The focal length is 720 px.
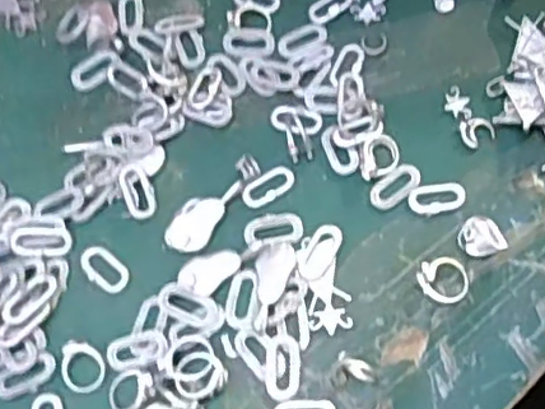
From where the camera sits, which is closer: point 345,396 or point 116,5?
point 345,396

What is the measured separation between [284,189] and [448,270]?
0.288ft

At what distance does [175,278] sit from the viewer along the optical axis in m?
0.341

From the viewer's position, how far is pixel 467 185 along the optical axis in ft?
1.099

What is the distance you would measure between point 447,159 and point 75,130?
0.620 feet

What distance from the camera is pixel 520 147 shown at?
0.338 m

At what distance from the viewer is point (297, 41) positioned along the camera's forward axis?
1.244 ft

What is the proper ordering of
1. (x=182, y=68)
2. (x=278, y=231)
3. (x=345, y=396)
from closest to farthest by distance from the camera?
1. (x=345, y=396)
2. (x=278, y=231)
3. (x=182, y=68)

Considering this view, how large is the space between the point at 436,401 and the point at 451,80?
0.517 feet

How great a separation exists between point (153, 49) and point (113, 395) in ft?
0.580

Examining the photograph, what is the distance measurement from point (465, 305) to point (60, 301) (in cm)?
18.4

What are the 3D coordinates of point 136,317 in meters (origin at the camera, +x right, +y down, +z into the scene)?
(-0.059, 0.051, 0.338)

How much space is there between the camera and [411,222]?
13.15 inches

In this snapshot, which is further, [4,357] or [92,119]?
[92,119]

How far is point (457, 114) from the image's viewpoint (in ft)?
1.143

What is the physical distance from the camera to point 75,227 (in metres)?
0.359

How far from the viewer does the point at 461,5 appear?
37.1 cm

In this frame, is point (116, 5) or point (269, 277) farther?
point (116, 5)

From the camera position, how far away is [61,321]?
1.124ft

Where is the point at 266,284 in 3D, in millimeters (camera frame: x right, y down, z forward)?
(-1, 36, 329)

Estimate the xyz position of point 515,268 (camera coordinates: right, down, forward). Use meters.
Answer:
(0.111, 0.029, 0.317)

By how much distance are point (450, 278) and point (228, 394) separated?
10.9 centimetres

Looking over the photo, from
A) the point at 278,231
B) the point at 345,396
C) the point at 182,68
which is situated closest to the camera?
the point at 345,396
